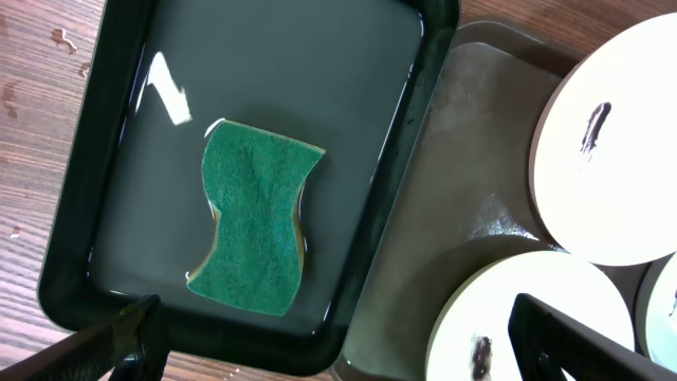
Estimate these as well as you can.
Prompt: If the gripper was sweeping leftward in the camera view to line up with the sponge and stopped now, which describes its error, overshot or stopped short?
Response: stopped short

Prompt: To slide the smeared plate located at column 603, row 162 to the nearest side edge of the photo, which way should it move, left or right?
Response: right

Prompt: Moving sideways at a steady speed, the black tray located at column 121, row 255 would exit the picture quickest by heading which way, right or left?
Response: left

